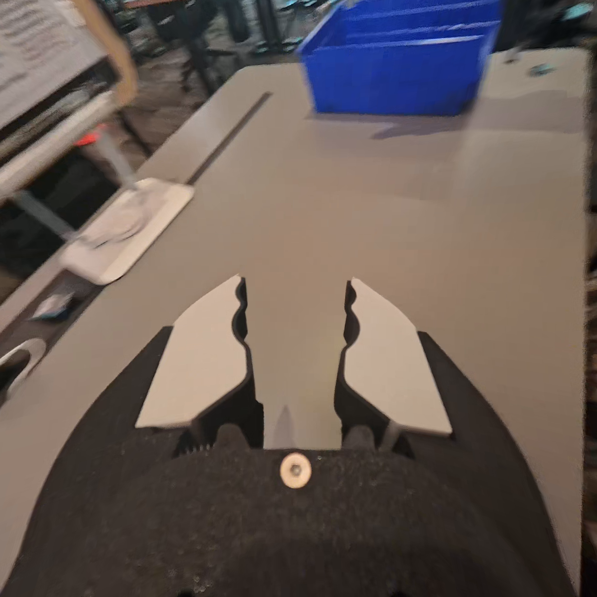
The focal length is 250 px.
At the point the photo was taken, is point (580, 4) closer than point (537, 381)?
No

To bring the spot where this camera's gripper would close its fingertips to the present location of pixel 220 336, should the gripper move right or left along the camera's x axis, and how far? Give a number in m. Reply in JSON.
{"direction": "left", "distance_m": 0.026}

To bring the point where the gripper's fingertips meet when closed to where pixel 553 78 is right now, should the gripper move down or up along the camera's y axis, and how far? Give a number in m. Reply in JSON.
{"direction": "up", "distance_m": 0.358}

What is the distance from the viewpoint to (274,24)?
2509 millimetres

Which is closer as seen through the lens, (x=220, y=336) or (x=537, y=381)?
(x=220, y=336)

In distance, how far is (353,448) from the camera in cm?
5.6

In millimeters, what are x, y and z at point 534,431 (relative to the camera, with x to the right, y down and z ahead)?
(196, 110, 208)

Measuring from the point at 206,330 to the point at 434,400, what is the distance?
2.93 inches

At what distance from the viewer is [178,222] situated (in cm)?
43.7

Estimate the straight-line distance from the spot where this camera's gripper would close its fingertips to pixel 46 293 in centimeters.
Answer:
50.1

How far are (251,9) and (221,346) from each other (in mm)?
5373

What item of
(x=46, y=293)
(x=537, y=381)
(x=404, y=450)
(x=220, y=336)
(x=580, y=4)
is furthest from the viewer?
(x=580, y=4)

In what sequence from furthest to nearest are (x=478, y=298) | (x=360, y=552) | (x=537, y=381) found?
1. (x=478, y=298)
2. (x=537, y=381)
3. (x=360, y=552)

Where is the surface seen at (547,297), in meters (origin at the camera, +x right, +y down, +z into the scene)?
(0.255, -0.001, 0.256)

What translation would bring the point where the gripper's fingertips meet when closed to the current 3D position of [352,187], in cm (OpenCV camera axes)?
(8.5, -16.4, 24.7)

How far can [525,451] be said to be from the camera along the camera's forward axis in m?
0.20

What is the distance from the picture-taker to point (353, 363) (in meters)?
0.08

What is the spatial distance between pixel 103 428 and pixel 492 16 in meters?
0.75

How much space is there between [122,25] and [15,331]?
19.988 ft

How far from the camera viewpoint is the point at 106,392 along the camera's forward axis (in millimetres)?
68

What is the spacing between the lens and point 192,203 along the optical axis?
0.46 meters

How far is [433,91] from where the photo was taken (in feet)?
1.32

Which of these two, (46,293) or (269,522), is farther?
(46,293)

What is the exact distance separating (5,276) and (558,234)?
2.73 metres

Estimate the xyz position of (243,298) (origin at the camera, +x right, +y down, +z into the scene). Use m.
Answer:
(-0.027, 0.000, 0.122)

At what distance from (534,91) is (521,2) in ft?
6.59

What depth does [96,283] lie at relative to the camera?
1.327 feet
